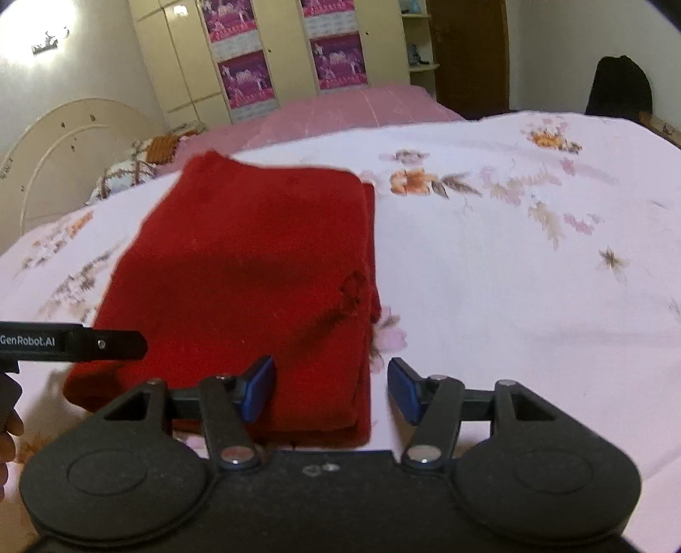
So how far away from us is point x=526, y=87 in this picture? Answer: 217.4 centimeters
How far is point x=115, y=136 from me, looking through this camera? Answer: 149.2 centimeters
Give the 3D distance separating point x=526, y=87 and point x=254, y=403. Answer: 345.6 centimeters
